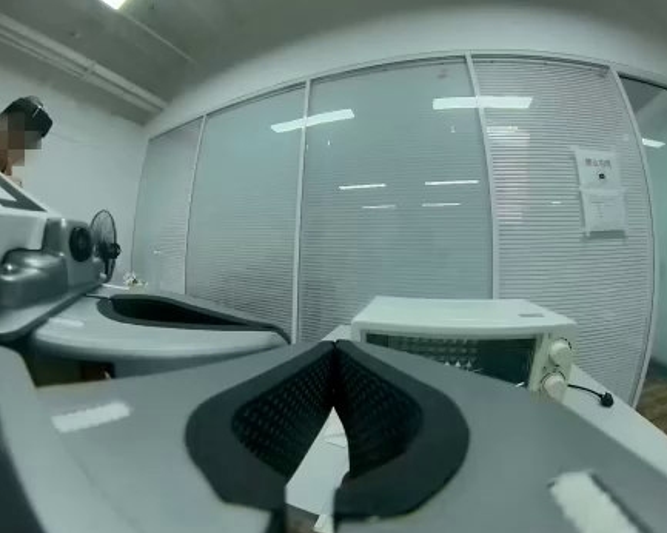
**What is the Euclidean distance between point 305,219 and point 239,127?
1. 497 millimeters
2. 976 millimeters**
2.

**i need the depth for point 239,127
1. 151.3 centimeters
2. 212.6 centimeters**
1.

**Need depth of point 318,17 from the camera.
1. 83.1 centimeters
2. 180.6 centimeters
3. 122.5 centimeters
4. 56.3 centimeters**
3.

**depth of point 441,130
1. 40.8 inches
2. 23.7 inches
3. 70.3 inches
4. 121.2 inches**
1.

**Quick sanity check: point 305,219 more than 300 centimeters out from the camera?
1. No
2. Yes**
1.

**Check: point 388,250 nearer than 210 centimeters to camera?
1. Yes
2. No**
1.

